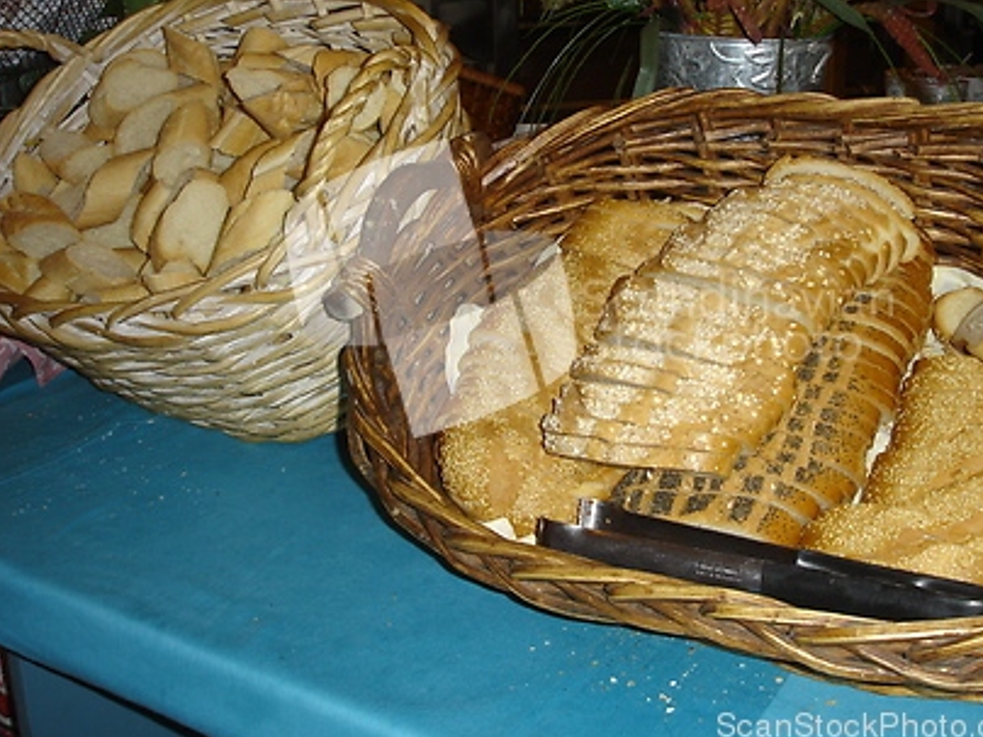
Between the sesame seed topped bread at pixel (728, 319) and the surface at (327, 220), the distance is 9.1 in.
From the look of it, the sesame seed topped bread at pixel (728, 319) is 31.4 in from the camera.
The distance from the camera to the surface at (327, 220) comes out to 31.1 in.
Along the camera's viewing axis, the surface at (689, 422) is 30.0 in out.
From the lens, the surface at (451, 188) is about 32.8 in away.
Relative to the camera, the surface at (784, 310) sits at a depth of 31.6 in.
